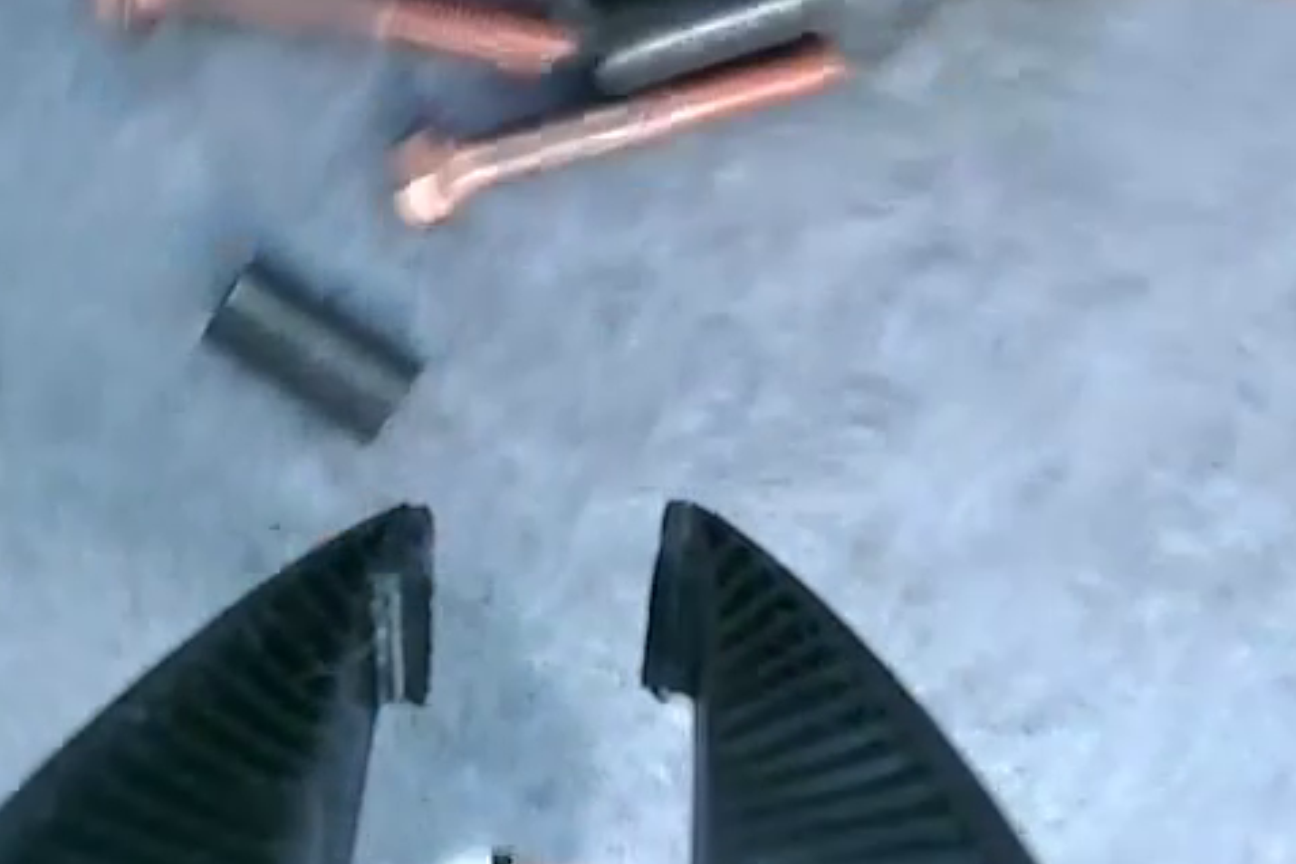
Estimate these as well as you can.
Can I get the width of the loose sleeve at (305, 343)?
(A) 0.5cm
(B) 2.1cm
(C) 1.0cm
B
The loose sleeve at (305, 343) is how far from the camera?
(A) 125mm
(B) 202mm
B
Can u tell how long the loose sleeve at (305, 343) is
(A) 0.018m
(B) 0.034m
B
